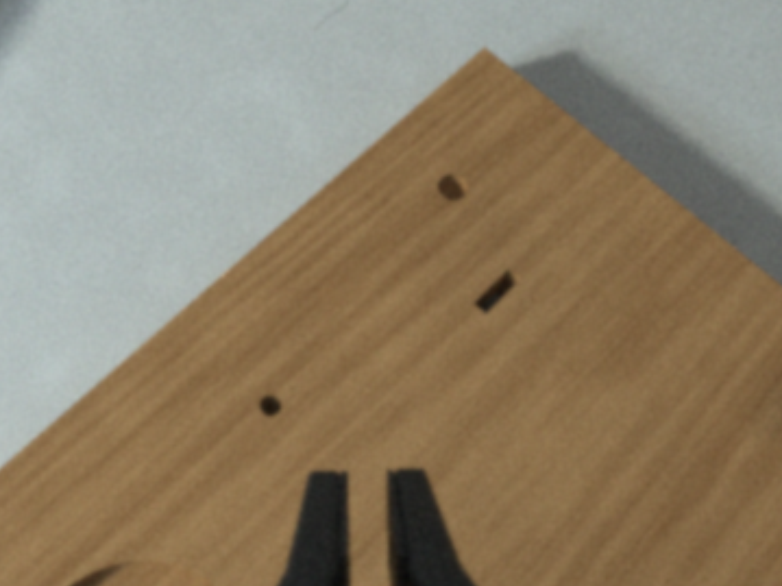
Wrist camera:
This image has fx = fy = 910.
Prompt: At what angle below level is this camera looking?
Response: 68°

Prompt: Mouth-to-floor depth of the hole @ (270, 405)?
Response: 0.007m

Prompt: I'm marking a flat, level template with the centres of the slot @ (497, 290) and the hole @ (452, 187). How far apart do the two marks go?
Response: 0.030m

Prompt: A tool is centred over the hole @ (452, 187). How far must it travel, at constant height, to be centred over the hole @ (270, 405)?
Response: 0.074m

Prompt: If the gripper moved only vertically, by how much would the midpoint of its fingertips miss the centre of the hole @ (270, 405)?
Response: 0.038m

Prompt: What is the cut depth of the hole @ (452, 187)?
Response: 0.004m

